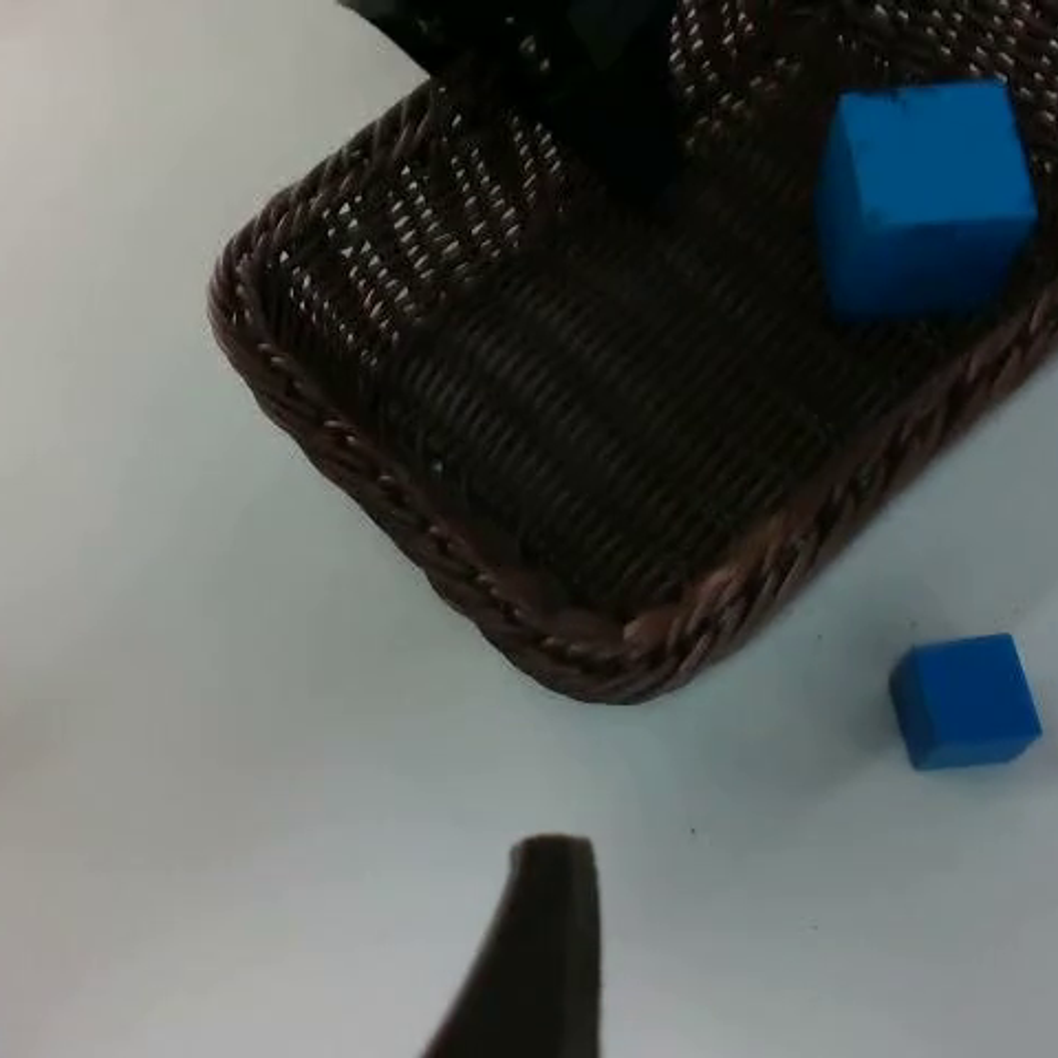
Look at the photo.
would the small blue cube located at (964, 699) be more than 16 mm across
(yes/no)
=> yes
Range to the basket located at (605, 413)? Answer in a sentence.
=> I'd estimate 425 mm.
